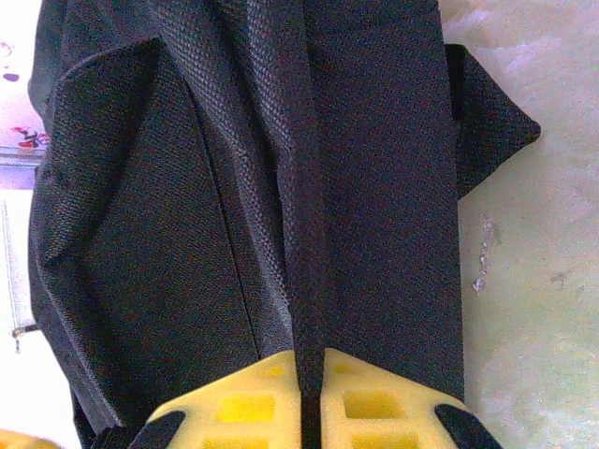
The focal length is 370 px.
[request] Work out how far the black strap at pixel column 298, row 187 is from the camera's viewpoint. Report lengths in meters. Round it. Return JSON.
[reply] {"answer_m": 0.07}
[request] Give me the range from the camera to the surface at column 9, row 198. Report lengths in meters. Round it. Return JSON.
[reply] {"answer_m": 0.53}
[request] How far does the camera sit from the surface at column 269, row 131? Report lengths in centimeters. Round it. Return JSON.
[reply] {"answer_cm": 8}
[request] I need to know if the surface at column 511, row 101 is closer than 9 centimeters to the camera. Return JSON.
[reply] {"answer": false}
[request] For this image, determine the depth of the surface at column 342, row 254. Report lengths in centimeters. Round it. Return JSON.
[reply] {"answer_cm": 12}
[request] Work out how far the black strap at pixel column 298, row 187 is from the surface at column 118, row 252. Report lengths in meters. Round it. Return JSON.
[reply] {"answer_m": 0.08}
